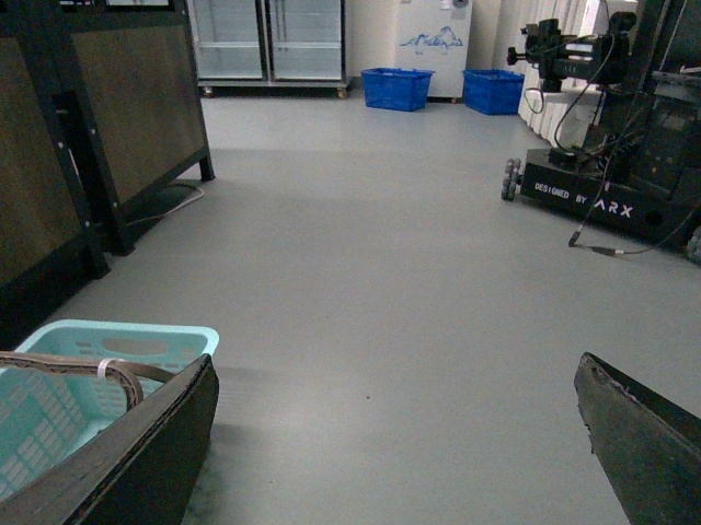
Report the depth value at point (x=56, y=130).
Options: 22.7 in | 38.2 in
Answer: 38.2 in
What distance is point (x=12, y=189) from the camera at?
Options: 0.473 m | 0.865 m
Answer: 0.865 m
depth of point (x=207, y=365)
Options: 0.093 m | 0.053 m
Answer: 0.093 m
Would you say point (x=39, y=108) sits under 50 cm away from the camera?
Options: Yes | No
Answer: No
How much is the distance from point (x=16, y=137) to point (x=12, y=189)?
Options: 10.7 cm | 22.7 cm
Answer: 10.7 cm
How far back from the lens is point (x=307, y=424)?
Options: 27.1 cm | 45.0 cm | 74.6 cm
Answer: 74.6 cm
